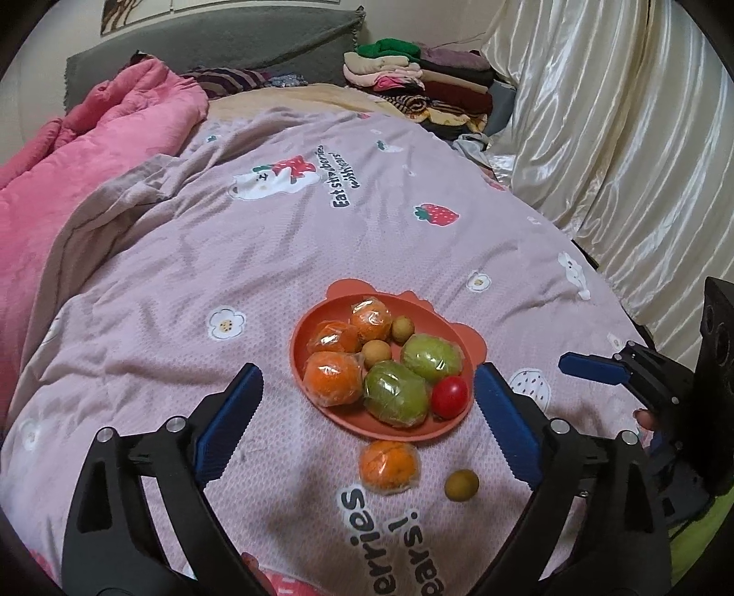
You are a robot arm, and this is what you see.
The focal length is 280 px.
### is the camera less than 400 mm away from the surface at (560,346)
yes

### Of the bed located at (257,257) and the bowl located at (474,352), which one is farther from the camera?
the bed

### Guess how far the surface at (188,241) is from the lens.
275 mm

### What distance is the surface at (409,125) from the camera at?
776 mm

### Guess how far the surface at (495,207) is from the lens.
467 mm

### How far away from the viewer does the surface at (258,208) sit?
343 mm

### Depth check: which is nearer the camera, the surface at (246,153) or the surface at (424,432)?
the surface at (424,432)

